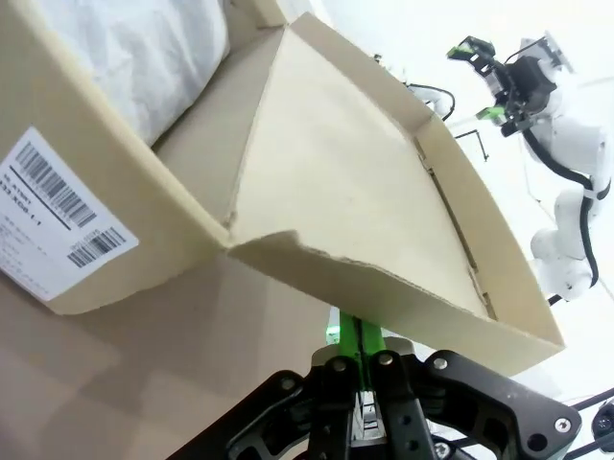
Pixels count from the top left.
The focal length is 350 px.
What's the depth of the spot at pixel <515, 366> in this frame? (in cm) ~17.7 centimeters
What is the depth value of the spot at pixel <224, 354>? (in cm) ~27.4 centimeters
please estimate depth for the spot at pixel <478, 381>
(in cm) ~8.6 centimeters
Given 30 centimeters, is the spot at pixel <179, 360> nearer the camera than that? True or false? true
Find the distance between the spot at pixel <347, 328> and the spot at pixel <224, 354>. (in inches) ~7.0 inches
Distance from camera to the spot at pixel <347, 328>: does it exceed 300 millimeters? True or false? false
